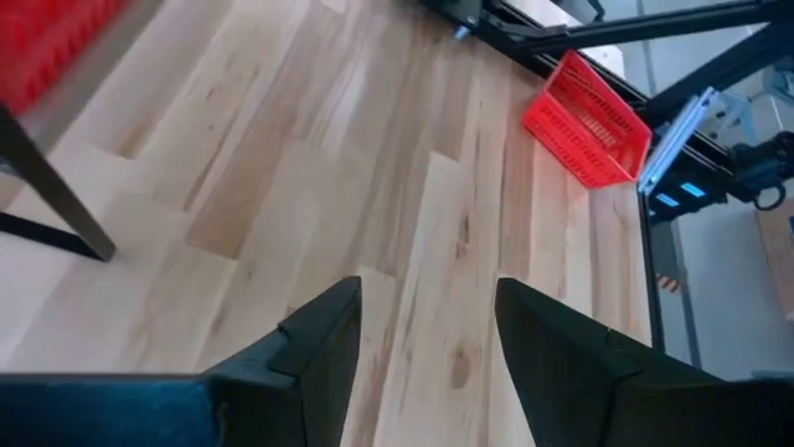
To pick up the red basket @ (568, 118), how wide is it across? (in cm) 16.9 cm
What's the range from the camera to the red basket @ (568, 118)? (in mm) 457 mm
